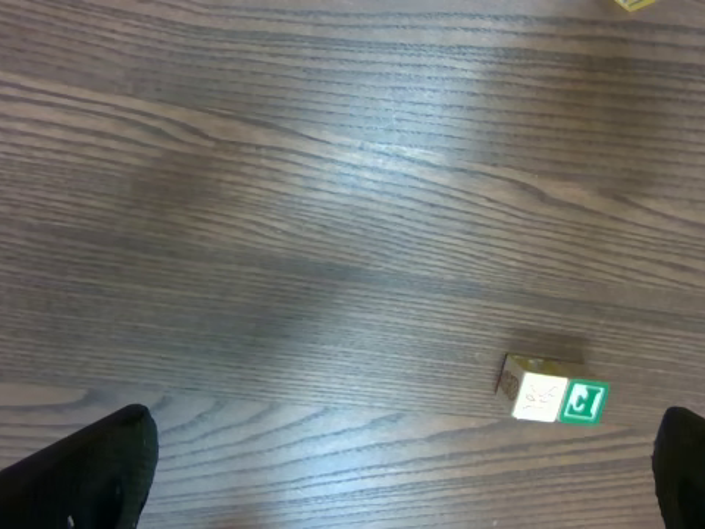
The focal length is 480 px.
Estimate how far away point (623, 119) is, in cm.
29.4
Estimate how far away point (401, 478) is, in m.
0.318
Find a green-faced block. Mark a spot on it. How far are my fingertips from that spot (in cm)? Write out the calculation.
Where the fingertips would meet: at (393, 434), depth ≈ 9.5 cm
Green-faced block: at (588, 391), depth ≈ 29.7 cm
Forward = object depth - fingertip depth = 29.7 - 9.5 = 20.2 cm
Right of the fingertips ≈ 11.9 cm
Down from the fingertips ≈ 4.5 cm
Straight-line distance = √(forward² + right² + down²) = √(20.2² + 11.9² + 4.5²) = 23.9 cm
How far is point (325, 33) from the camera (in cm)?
25.0
